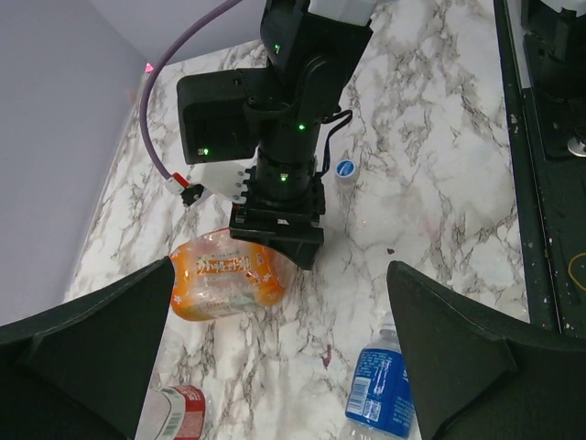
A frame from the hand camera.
Is the white cap at column 346, row 170 inside a full-height crop that spans from the image's left edge to the gripper?
no

In a left-right flipped copy of this image, is the gripper to the left or right of the bottle at column 379, row 407?
right

